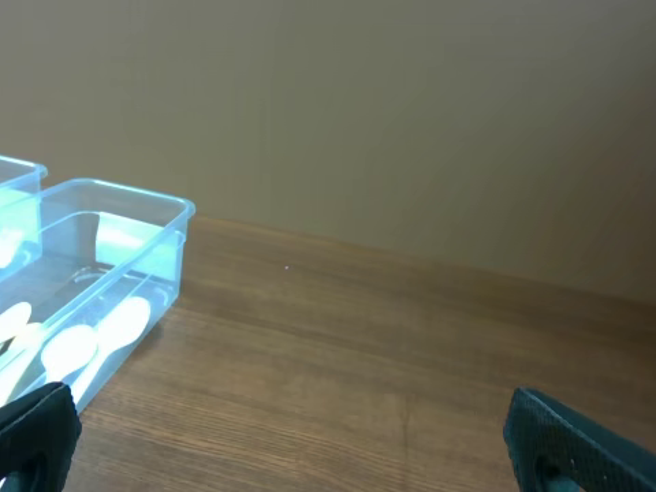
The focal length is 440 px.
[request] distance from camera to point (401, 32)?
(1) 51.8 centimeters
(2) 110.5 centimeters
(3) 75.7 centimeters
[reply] 1
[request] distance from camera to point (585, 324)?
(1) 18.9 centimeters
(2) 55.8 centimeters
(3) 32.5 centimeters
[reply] 2
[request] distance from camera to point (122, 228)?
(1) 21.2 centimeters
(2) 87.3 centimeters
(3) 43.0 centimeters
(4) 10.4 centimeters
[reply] 3
